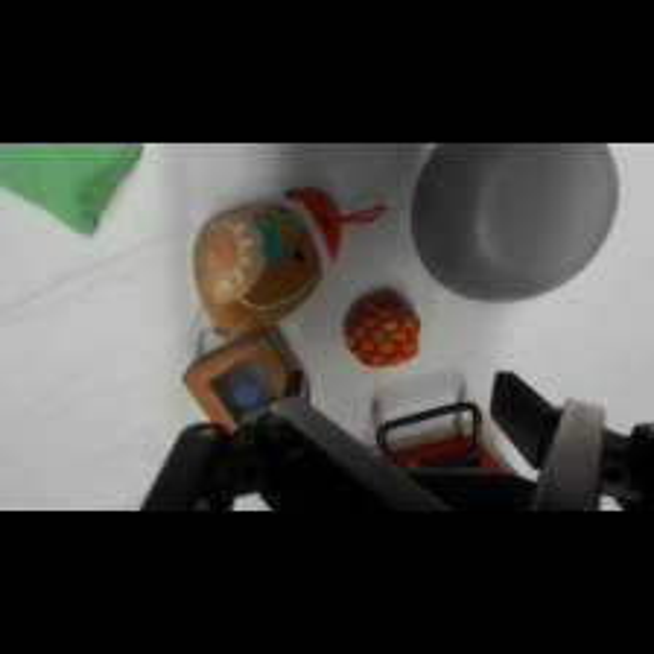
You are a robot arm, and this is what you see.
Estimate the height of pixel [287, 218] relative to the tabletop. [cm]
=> 5.6
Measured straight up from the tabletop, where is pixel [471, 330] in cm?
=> 0.0
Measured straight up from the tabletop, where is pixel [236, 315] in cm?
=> 7.9
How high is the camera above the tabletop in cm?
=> 33.7
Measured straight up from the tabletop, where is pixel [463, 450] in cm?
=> 2.3
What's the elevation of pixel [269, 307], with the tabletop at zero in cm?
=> 7.7
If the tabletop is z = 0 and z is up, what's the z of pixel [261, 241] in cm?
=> 7.2
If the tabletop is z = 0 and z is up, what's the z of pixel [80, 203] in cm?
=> 2.5
